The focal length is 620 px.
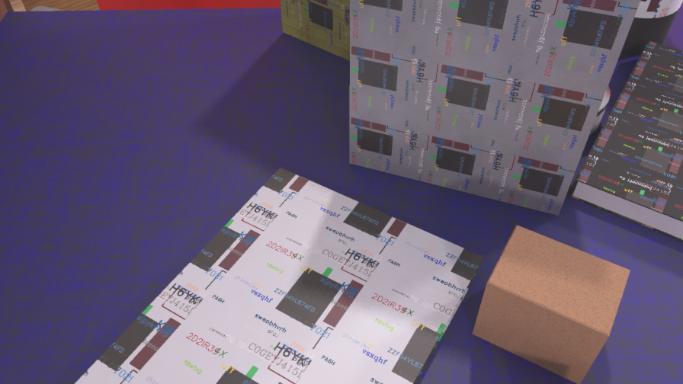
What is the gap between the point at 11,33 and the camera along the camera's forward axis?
2.071 feet

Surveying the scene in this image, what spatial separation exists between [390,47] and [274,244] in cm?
15.5

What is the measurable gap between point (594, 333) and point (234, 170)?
0.953ft

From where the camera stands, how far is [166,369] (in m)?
0.366

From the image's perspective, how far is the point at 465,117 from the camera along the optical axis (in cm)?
42.5

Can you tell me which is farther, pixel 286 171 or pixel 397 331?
pixel 286 171

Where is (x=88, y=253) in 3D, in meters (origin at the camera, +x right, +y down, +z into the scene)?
(-0.180, 0.044, 0.438)

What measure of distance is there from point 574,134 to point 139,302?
1.008ft

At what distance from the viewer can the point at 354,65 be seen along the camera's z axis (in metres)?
0.427

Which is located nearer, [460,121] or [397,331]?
[397,331]

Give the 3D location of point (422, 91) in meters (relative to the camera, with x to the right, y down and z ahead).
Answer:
(0.056, -0.069, 0.422)

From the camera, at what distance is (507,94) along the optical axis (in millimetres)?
400

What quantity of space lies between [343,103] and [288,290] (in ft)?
0.687

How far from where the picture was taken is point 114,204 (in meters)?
0.470

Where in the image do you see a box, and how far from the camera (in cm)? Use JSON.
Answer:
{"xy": [550, 303], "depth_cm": 34.0}

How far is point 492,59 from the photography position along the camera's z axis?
1.267 feet

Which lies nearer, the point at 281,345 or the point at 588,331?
the point at 588,331

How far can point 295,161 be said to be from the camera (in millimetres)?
501
